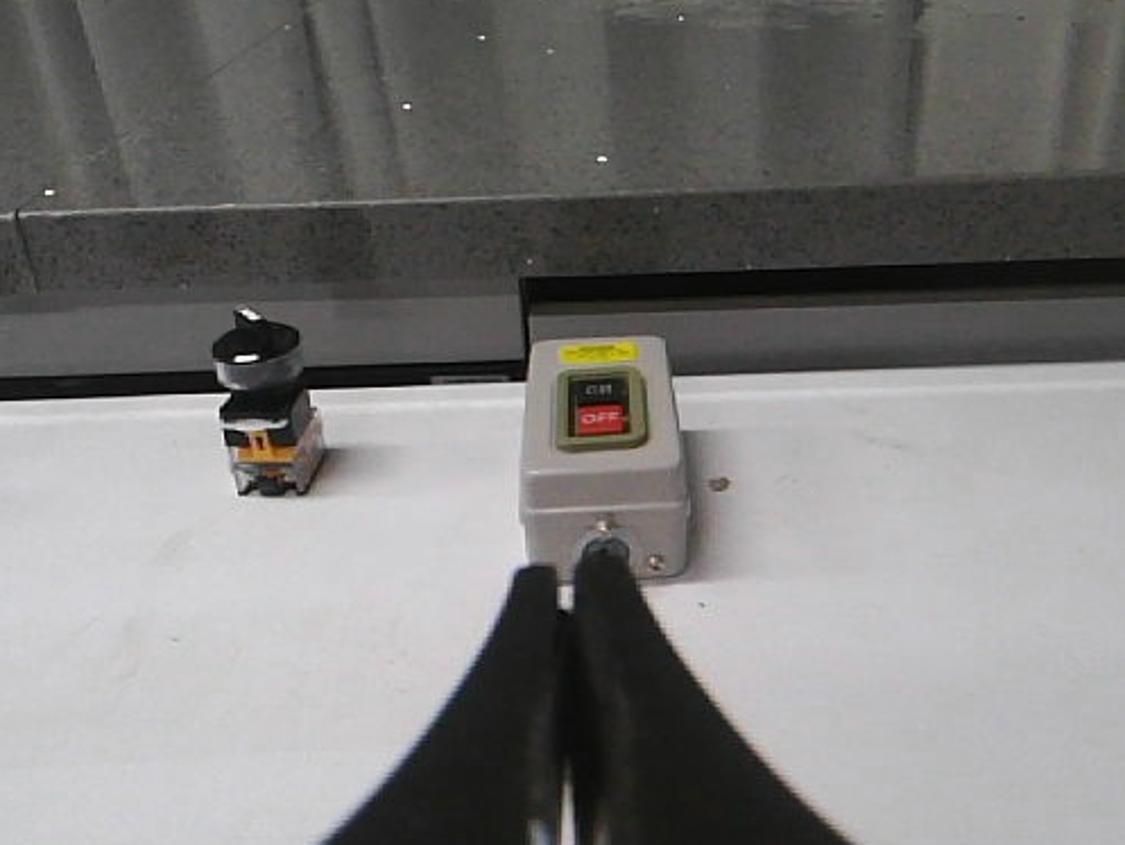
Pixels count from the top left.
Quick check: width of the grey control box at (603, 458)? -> 5.5 cm
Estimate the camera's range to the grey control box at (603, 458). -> 38.2 cm
